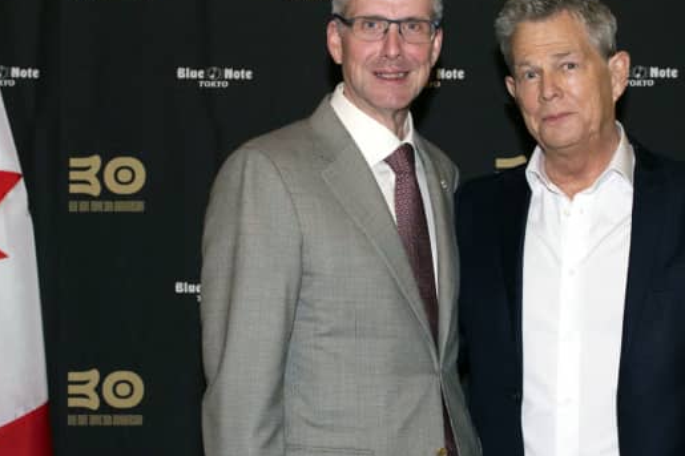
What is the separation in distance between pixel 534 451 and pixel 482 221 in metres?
0.54

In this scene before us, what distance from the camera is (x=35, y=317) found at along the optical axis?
278 centimetres

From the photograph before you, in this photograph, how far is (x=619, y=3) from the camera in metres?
3.61

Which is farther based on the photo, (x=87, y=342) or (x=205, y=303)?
(x=87, y=342)

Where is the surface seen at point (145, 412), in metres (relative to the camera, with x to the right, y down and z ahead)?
(-0.70, 0.66, 3.65)

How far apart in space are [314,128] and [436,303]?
463 mm

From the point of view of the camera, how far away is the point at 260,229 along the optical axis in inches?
78.2

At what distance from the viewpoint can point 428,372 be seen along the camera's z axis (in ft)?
6.94

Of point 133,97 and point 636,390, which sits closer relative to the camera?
point 636,390

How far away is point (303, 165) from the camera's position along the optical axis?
2.08 metres

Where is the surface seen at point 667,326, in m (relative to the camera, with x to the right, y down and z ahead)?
(0.69, 0.21, 2.16)

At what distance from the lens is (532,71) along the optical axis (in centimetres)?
229

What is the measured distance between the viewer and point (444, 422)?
7.16ft

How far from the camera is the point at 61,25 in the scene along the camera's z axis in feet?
12.0

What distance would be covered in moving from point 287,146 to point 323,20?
64.9 inches

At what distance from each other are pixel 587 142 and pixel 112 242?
1.98 m

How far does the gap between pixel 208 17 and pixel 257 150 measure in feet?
5.62

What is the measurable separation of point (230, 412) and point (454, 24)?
2086 millimetres

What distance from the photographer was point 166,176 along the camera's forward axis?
3.65 meters

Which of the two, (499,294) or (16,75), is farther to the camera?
(16,75)

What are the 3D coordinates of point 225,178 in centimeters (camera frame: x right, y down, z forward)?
(-24, -10, 206)
